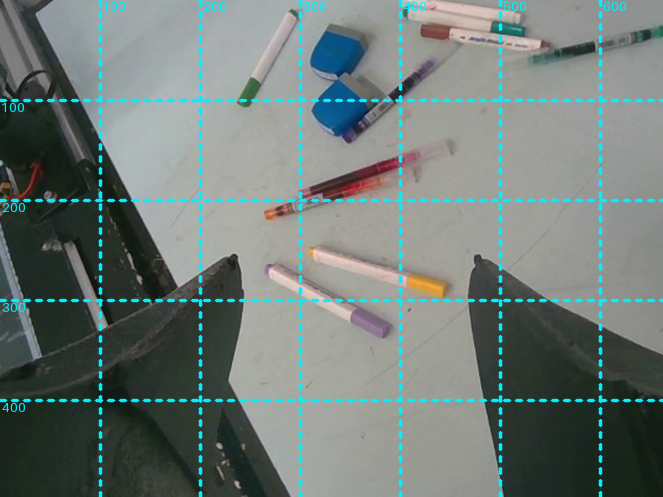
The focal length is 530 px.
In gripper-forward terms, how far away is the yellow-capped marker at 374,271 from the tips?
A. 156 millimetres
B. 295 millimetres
A
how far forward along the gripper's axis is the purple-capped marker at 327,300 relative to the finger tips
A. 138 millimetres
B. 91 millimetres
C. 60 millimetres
A
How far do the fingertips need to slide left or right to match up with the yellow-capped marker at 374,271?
Right: 14 millimetres
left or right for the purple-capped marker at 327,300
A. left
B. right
A
